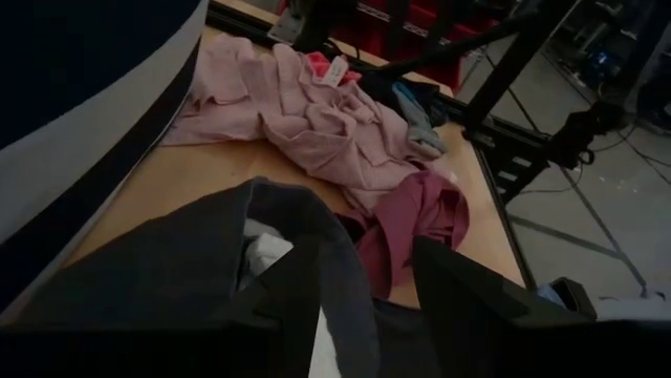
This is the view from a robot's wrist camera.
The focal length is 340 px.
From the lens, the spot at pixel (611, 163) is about 367.3 cm away.
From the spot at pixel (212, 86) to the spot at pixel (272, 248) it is 30.4 cm.
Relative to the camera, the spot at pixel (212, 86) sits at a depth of 45.2 cm.
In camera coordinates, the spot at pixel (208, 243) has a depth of 17.0 cm.
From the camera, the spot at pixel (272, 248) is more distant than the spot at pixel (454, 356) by 16.3 cm.
